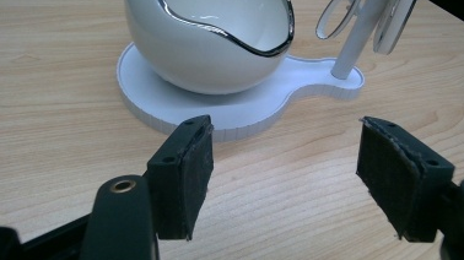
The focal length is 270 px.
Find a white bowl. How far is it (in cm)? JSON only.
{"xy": [209, 34], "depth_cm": 16.9}
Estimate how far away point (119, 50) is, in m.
0.28
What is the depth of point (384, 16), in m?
0.23
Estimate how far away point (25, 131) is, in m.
0.20
